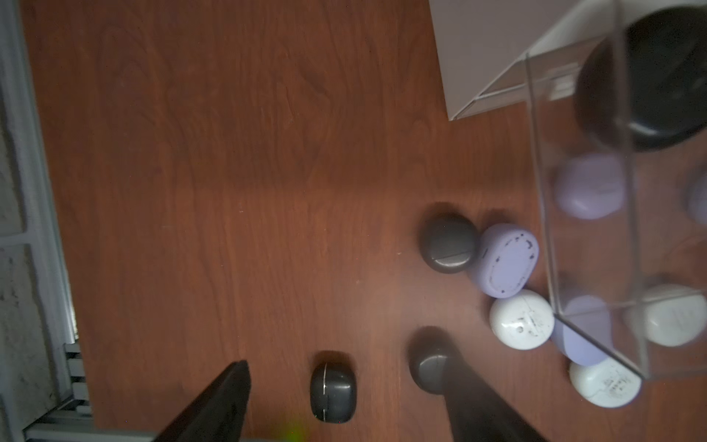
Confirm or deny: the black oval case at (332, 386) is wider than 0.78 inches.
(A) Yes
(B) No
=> (A) Yes
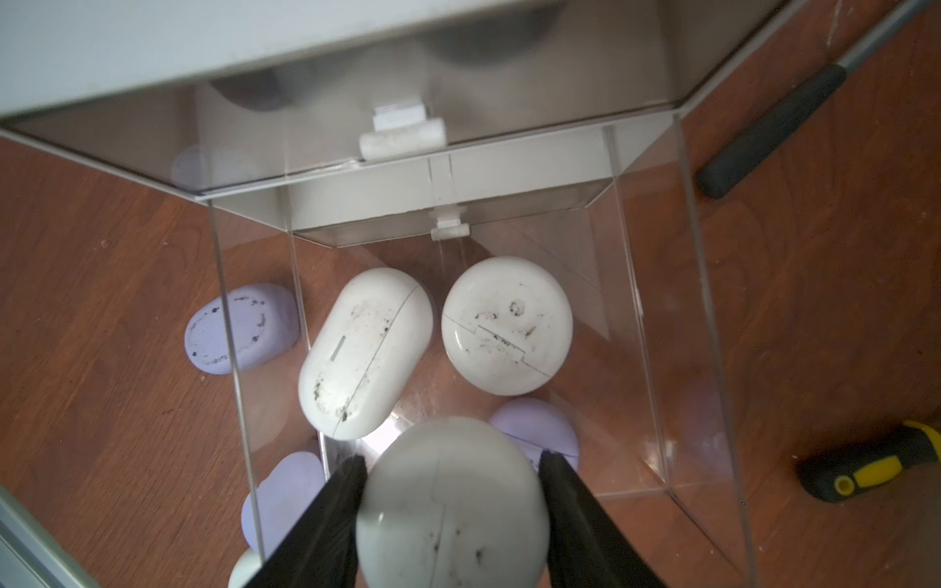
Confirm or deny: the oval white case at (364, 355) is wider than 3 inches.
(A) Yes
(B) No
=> (B) No
